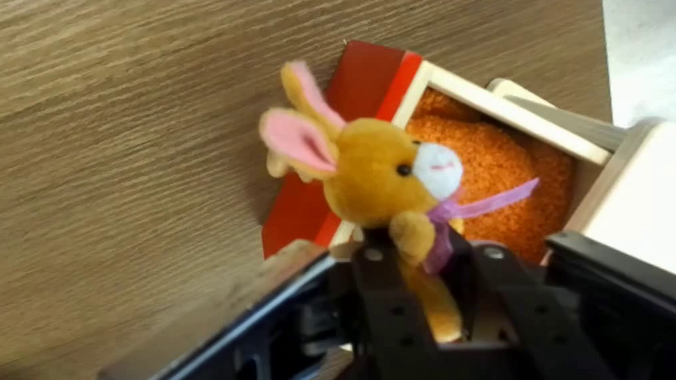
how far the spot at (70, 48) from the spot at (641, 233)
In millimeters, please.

Roughly 249 millimeters

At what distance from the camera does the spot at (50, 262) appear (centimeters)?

Roughly 25.2 centimeters

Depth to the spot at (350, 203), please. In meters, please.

Roughly 0.141 meters

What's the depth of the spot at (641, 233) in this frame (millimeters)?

Roughly 189 millimeters

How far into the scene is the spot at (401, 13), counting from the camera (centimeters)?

Roughly 25.0 centimeters

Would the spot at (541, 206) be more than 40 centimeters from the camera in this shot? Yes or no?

No

